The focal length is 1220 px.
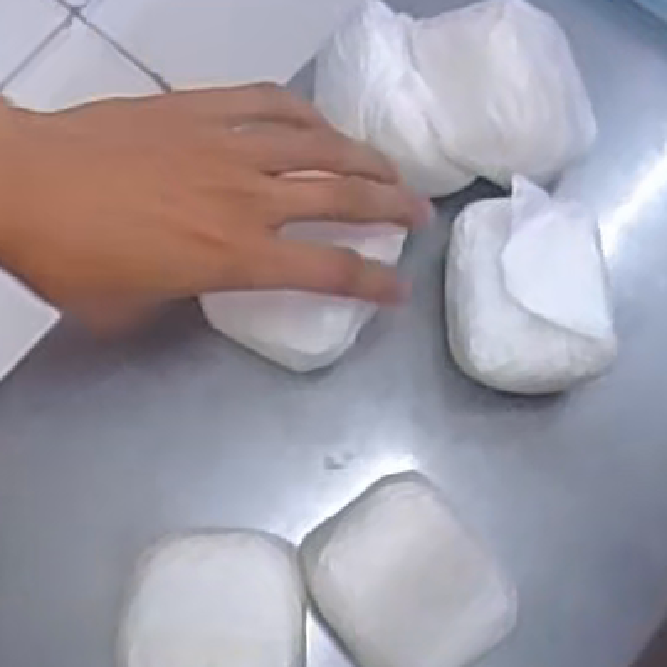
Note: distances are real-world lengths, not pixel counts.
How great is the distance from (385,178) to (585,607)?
0.199 metres

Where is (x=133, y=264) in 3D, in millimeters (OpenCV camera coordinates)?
(-74, -25, 450)

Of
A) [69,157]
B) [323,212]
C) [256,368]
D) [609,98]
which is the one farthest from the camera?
[609,98]

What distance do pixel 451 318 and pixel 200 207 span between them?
0.134m

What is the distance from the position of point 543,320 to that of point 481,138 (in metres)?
0.079

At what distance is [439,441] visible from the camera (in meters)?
0.548

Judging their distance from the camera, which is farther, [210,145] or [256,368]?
[256,368]

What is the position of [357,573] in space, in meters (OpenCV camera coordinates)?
(0.009, 0.096, 0.484)

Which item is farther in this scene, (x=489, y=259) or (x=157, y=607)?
(x=489, y=259)

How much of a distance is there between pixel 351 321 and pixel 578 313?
0.304ft

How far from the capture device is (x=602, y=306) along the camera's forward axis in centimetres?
51.8

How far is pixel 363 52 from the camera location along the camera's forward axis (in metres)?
0.536

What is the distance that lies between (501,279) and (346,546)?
0.424 feet

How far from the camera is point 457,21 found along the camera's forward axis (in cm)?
53.2

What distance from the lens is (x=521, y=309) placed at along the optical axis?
514 mm

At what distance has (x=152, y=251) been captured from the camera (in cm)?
45.0

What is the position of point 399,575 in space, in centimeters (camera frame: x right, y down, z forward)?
(2.6, 9.6, 48.4)

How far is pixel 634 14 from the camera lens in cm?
61.1

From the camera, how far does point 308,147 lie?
0.478m

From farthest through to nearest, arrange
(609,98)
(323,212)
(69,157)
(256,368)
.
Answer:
(609,98) > (256,368) > (323,212) > (69,157)

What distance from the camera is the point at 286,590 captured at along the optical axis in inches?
18.93

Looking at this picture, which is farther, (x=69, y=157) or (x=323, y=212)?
(x=323, y=212)

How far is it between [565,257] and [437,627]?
0.532 feet
